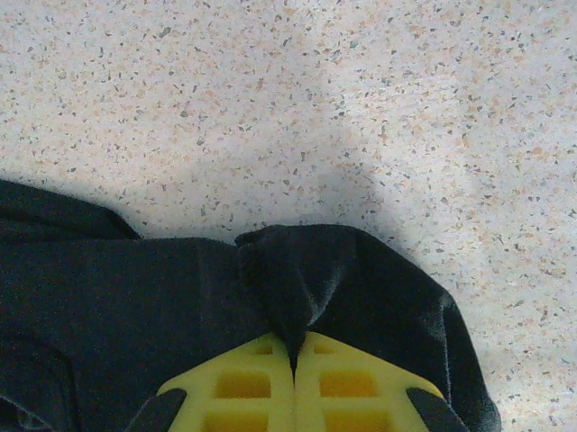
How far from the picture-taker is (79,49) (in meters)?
0.19

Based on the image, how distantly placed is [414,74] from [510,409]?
0.561 ft

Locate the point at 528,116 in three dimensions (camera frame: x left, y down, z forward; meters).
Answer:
(-0.110, -0.048, 0.161)

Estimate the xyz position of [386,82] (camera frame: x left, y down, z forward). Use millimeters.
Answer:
(-47, -66, 170)

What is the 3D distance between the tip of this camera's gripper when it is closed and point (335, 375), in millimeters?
23

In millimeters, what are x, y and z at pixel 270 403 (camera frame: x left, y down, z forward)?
(3, 33, 62)

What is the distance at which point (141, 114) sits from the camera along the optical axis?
0.19 meters

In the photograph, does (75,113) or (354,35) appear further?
(75,113)

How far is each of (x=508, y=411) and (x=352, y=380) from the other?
15.1cm

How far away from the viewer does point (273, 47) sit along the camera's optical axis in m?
0.18

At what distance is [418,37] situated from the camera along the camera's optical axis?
0.545 ft

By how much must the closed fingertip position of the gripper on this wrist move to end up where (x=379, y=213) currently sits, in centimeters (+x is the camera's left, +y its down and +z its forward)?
(-4.3, -3.8, 8.2)

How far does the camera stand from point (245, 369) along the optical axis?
0.07 m

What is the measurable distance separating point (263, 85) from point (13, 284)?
0.16 metres

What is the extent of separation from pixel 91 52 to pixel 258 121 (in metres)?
0.10

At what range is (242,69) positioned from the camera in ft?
0.59

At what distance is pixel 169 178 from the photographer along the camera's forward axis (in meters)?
0.19

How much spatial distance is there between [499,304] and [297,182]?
11.5 cm

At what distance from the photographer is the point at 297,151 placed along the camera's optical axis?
17.9 cm

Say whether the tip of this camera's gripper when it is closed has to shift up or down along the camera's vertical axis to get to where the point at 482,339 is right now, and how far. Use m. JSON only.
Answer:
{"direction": "down", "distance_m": 0.025}

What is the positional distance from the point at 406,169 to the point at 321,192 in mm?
43

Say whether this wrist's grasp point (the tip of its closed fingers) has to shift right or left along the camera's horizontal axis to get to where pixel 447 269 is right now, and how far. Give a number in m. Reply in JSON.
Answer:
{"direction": "right", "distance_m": 0.076}

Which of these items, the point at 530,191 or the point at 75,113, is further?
the point at 75,113

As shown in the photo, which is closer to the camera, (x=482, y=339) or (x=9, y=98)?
(x=482, y=339)

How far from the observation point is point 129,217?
0.20 m
